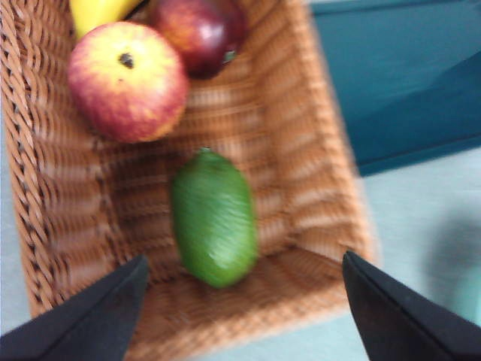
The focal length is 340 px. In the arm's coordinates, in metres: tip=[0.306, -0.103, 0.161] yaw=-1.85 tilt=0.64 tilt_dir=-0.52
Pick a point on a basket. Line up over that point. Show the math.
Basket: pixel (301, 181)
Where the gripper would land: (225, 266)
Offset right in the image ≈ 0.058 m
Offset up in the image ≈ 0.060 m
Image right, in the arm's axes = (cos(yaw), sin(yaw)) = (cos(-1.85), sin(-1.85)) = (-0.276, -0.961)
Image up, in the arm's axes = (-sin(yaw), cos(yaw)) = (0.961, -0.276)
Move = offset right × image right + offset up × image up = 0.058 × (-0.276, -0.961) + 0.060 × (0.961, -0.276) = (0.042, -0.072) m
New position = tip + move = (0.306, -0.103) + (0.042, -0.072) = (0.348, -0.175) m
Length of the move = √(0.042² + (-0.072)²) = 0.083 m
Lined up already (within 0.02 m)? 0.083 ≥ 0.02, so no
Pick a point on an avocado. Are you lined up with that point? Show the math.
Avocado: pixel (214, 218)
Where the gripper would land: (225, 266)
Offset right in the image ≈ -0.008 m
Offset up in the image ≈ 0.027 m
Image right, in the arm's axes = (cos(yaw), sin(yaw)) = (cos(-1.85), sin(-1.85)) = (-0.276, -0.961)
Image up, in the arm's axes = (-sin(yaw), cos(yaw)) = (0.961, -0.276)
Move = offset right × image right + offset up × image up = -0.008 × (-0.276, -0.961) + 0.027 × (0.961, -0.276) = (0.028, 0.000) m
New position = tip + move = (0.306, -0.103) + (0.028, 0.000) = (0.334, -0.103) m
Length of the move = √(0.028² + 0.000²) = 0.028 m
Lined up (within 0.02 m)? 0.028 ≥ 0.02, so no
